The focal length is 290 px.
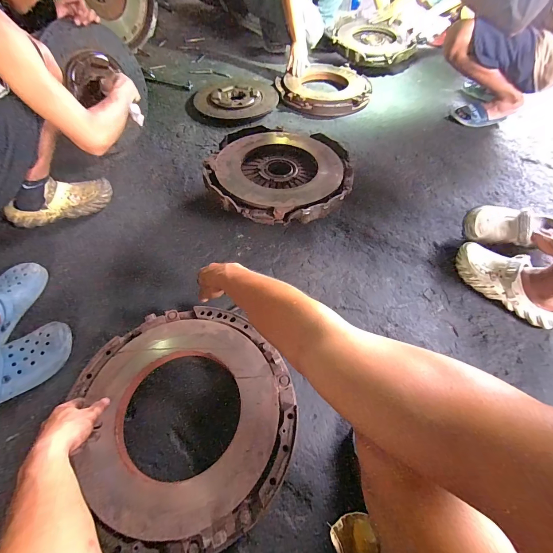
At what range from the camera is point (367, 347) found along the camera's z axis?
0.255 metres

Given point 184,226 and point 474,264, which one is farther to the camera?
point 184,226

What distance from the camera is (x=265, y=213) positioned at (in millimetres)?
778

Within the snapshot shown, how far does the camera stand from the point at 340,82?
1.453m

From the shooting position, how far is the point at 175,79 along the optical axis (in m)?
1.466

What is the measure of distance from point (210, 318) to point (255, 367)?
0.560ft

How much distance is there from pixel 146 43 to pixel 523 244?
2131 millimetres

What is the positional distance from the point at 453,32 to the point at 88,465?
1.688 metres

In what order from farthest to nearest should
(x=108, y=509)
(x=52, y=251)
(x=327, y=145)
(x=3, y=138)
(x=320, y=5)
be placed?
(x=320, y=5)
(x=327, y=145)
(x=52, y=251)
(x=3, y=138)
(x=108, y=509)

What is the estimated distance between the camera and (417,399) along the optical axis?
0.203 meters

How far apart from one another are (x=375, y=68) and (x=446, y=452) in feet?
6.179

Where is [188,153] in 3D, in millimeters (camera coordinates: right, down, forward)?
(-339, -478, 1134)

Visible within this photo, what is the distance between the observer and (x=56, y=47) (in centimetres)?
85.4

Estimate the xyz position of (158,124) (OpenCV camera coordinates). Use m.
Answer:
(-0.503, -0.651, 1.251)

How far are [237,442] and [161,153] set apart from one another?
105.0 centimetres

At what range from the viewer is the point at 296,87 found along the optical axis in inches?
58.41

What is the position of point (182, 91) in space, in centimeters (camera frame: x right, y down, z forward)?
(-44.7, -88.0, 139.5)

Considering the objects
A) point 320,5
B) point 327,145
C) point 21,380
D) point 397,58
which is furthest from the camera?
point 320,5

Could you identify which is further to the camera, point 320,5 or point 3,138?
point 320,5

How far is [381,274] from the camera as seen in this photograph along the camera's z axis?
846 millimetres

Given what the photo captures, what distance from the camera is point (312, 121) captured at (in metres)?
1.321

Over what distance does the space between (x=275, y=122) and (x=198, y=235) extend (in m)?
0.714

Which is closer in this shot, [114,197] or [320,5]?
[114,197]
